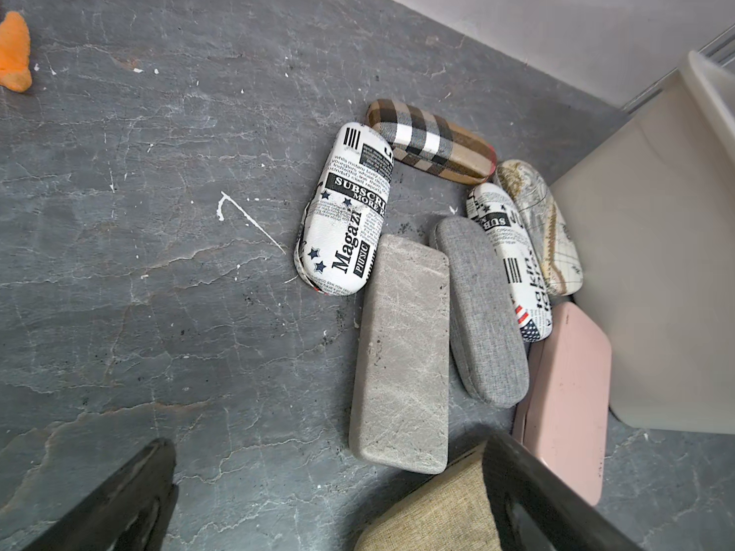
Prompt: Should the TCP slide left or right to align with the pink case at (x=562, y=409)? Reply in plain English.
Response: The lateral correction needed for the pink case at (x=562, y=409) is to the right.

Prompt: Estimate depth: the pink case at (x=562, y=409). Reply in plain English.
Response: In camera coordinates, the pink case at (x=562, y=409) has a depth of 279mm.

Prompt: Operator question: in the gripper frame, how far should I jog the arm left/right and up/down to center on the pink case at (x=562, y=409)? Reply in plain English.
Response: In the end effector's frame, pointing the fingers straight at the pink case at (x=562, y=409) calls for a shift of 194mm to the right and 133mm down.

